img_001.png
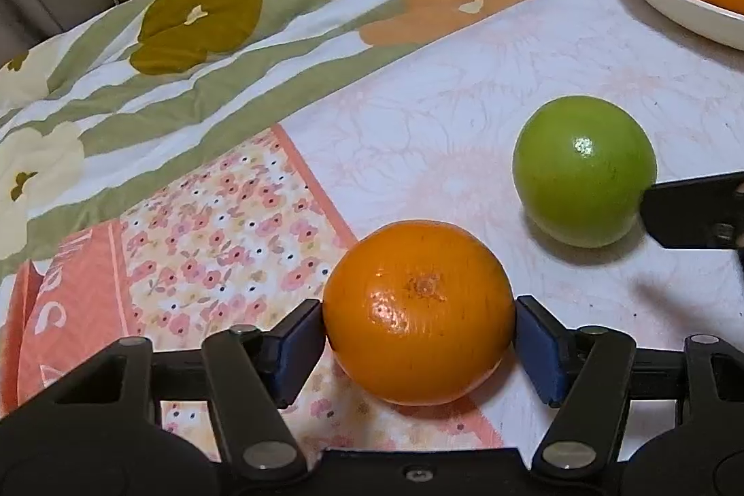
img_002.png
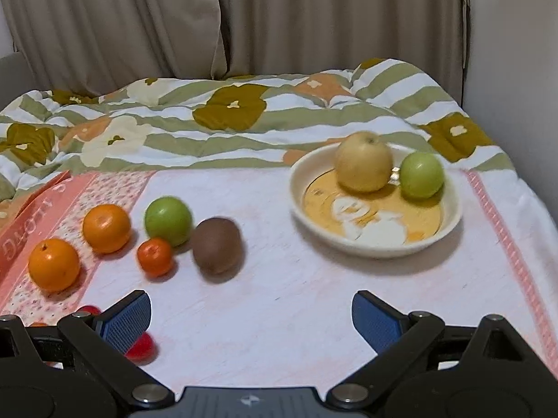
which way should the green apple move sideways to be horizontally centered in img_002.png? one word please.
Right
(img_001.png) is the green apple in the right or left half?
Right
